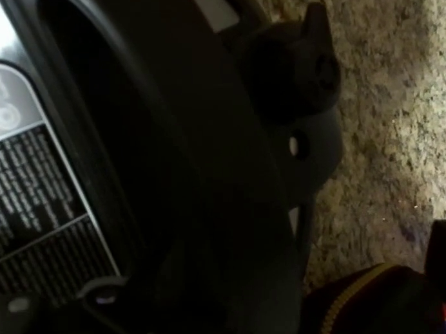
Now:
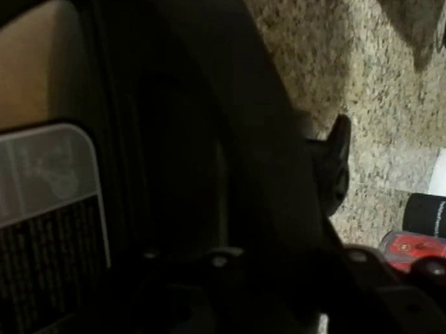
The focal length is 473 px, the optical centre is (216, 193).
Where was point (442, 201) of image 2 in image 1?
out of view
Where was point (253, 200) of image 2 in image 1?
moved
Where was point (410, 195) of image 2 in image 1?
out of view
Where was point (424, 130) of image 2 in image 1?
out of view
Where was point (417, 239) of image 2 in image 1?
out of view
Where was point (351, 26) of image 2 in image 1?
out of view
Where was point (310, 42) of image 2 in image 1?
out of view
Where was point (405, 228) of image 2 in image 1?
out of view
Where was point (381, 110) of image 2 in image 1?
out of view
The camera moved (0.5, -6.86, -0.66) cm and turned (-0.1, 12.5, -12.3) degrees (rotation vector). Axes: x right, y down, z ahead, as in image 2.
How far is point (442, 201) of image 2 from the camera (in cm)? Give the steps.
In image 1: out of view, so can't triangulate
Estimated depth ≈ 62.8 cm
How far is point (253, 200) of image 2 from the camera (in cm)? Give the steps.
In image 1: it moved, so can't triangulate
Estimated depth ≈ 12.3 cm
